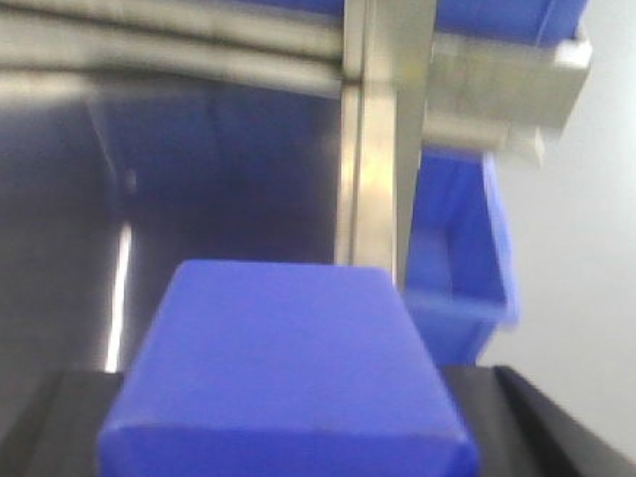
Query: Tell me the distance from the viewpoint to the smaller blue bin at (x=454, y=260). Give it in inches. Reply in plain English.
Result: Relative to the camera, the smaller blue bin at (x=454, y=260) sits at a depth of 52.5 inches.
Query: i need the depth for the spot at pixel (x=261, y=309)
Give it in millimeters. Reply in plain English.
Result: Seen from the camera, the spot at pixel (x=261, y=309) lies at a depth of 101 millimeters.
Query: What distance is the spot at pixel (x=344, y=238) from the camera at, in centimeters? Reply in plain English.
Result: The distance from the camera to the spot at pixel (x=344, y=238) is 43.8 centimeters.
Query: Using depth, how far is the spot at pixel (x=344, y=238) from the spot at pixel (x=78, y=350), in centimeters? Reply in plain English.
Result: The estimated distance from the spot at pixel (x=78, y=350) to the spot at pixel (x=344, y=238) is 16.6 centimeters.
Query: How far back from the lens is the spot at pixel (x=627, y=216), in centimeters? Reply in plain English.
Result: The range from the camera to the spot at pixel (x=627, y=216) is 157.4 centimeters.
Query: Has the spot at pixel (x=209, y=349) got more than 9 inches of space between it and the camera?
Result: No.
